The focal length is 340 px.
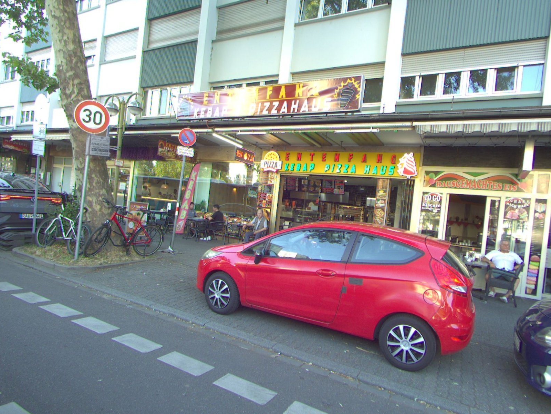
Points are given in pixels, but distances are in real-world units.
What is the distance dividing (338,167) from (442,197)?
9.61 feet

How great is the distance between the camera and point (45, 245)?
296 inches

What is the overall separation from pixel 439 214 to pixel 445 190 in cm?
60

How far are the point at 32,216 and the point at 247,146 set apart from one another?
6426 millimetres

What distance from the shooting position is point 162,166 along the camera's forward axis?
17.4 m

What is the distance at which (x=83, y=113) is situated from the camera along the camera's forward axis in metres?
6.40

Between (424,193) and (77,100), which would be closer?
(77,100)

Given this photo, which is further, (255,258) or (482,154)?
(482,154)

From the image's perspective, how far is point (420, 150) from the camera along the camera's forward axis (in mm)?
9070

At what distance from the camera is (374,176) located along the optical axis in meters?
9.59

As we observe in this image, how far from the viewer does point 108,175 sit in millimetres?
7433

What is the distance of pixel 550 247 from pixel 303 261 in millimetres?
7335

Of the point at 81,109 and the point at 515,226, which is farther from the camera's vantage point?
the point at 515,226

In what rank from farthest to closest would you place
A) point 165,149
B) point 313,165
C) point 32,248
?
point 165,149 > point 313,165 > point 32,248

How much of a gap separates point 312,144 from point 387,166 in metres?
2.38

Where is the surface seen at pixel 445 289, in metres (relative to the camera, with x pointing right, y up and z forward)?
(1.78, -0.83, 3.52)

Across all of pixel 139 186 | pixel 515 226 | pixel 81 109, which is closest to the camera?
pixel 81 109

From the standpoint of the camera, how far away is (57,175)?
18.5 metres

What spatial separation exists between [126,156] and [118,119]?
2.70 m

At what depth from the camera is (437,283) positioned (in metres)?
3.54

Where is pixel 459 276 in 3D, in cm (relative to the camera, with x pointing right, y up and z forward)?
(196, -71, 358)

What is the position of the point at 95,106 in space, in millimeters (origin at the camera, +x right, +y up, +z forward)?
(-3373, 1813, 6481)

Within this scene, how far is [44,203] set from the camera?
7.60m
